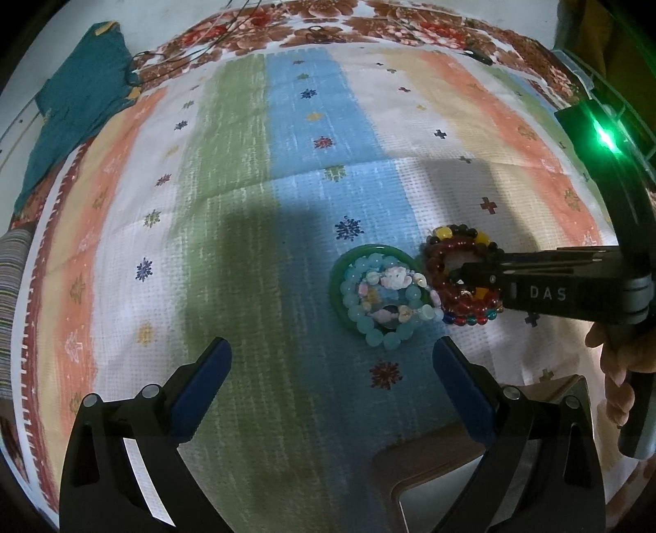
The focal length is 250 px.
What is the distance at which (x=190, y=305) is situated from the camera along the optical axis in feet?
0.57

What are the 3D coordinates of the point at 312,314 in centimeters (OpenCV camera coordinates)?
(-1.4, 3.1, 17.5)

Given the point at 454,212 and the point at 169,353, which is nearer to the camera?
the point at 169,353

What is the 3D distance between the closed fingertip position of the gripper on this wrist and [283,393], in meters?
0.06

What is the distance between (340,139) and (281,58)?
294 mm

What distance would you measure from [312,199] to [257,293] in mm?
93

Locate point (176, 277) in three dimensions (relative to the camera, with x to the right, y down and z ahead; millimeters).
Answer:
(-130, 6, 182)

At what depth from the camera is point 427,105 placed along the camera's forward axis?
0.903 ft

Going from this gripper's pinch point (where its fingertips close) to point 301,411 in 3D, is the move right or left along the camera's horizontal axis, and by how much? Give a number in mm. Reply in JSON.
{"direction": "left", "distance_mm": 20}

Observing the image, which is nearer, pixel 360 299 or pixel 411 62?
pixel 360 299

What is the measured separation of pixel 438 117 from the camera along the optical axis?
0.26 meters

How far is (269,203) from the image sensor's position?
0.21 meters

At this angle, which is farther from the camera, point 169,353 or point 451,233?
point 451,233

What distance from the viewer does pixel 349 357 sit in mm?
164

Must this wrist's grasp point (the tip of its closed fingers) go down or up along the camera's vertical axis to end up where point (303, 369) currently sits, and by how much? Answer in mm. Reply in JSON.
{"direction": "down", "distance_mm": 31}

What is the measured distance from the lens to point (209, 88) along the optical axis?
30.5 cm

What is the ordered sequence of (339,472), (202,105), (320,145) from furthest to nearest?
(202,105) → (320,145) → (339,472)

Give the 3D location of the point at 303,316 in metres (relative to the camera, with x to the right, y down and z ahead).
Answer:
(-0.020, 0.032, 0.174)

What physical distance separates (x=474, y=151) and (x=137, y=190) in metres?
0.40

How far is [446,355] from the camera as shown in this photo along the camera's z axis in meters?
0.10

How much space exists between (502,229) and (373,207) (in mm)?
128

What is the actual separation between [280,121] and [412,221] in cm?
19.7

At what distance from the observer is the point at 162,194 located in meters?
0.22

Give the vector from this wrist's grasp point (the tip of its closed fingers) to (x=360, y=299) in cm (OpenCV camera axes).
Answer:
(2.0, -1.4, 5.0)

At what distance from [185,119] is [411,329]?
386mm

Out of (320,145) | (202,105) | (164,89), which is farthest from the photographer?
(164,89)

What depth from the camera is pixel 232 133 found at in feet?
0.83
